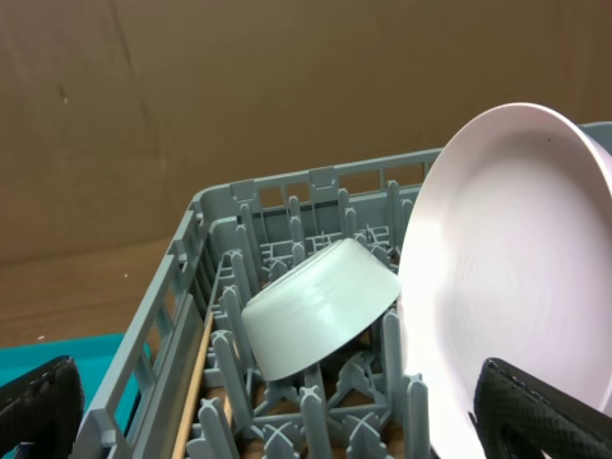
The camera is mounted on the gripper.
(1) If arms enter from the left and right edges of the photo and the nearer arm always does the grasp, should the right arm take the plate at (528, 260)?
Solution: yes
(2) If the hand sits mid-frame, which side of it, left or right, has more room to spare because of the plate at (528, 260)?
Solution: left
